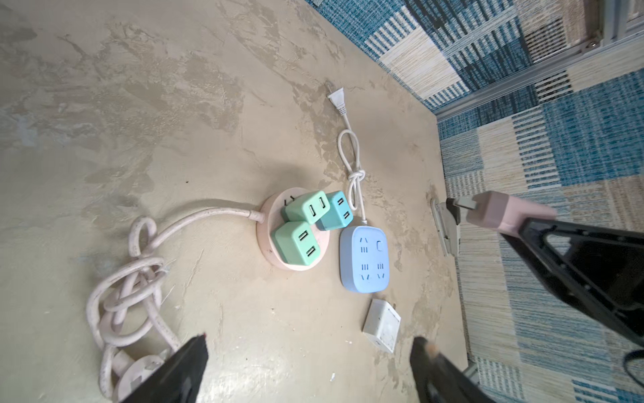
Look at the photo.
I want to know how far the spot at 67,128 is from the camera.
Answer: about 192 millimeters
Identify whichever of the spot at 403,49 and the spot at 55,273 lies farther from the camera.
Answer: the spot at 403,49
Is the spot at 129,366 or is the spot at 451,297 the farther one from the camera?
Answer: the spot at 451,297
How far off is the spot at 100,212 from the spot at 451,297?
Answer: about 744 millimeters
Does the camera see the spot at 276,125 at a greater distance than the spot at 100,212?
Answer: yes
